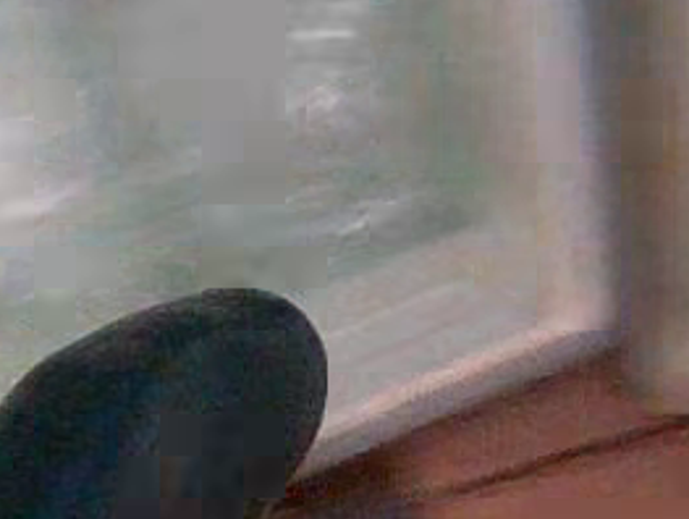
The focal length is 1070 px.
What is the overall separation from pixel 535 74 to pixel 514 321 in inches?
5.24

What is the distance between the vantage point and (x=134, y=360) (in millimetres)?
77

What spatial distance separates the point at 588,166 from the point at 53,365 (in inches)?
14.39

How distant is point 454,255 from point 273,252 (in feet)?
0.286

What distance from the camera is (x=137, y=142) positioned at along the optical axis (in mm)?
482

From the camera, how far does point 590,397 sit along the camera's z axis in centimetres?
51.0

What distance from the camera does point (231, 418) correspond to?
0.286 feet

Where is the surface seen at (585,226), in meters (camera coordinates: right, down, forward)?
(0.103, -0.014, 0.454)

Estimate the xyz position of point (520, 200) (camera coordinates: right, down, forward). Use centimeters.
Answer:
(8.2, -2.7, 49.6)

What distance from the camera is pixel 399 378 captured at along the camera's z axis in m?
0.498

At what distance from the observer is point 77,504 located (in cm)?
6.5

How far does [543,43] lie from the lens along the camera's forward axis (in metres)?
0.394

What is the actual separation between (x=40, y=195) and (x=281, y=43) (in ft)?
0.401

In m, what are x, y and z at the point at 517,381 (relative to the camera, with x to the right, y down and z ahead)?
(0.082, 0.058, 0.502)

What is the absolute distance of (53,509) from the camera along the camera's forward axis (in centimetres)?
6.5

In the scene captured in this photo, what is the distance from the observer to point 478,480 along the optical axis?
1.647 ft

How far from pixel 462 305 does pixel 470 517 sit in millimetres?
99
